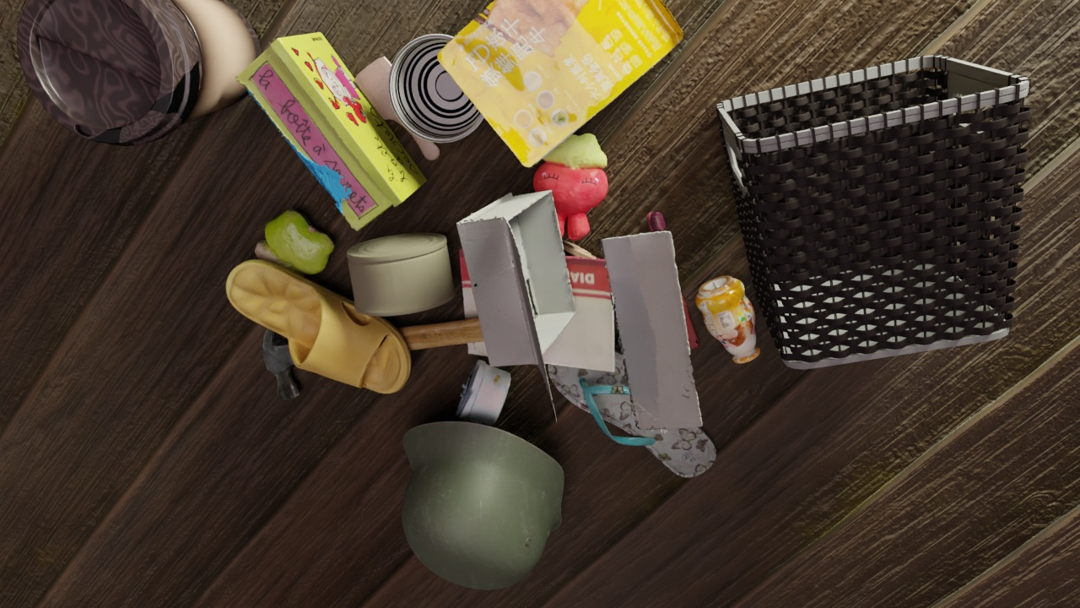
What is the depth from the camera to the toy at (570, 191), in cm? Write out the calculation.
Edge pixels: (575, 134), (575, 241)
Real size parallel to the image plane ≈ 13.1 cm
Size in the image = 241 − 134 = 107 px
Focal length ≈ 770 px
Distance = focal length × real size / size in the image = 770 × 13.1 / 107 = 94.3 cm
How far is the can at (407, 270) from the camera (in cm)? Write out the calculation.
Edge pixels: (349, 273), (452, 273)
Real size parallel to the image plane ≈ 12.8 cm
Size in the image = 452 − 349 = 103 px
Distance = focal length × real size / size in the image = 770 × 12.8 / 103 = 95.7 cm
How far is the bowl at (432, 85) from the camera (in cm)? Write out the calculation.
Edge pixels: (412, 39), (452, 142)
Real size parallel to the image plane ≈ 13.0 cm
Size in the image = √((452 − 412)² + (142 − 39)²) = 110 px
Distance = focal length × real size / size in the image = 770 × 13.0 / 110 = 91.0 cm
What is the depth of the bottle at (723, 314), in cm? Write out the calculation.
Edge pixels: (712, 278), (749, 362)
Real size parallel to the image plane ≈ 11.5 cm
Size in the image = √((749 − 712)² + (362 − 278)²) = 92 px
Distance = focal length × real size / size in the image = 770 × 11.5 / 92 = 96.2 cm
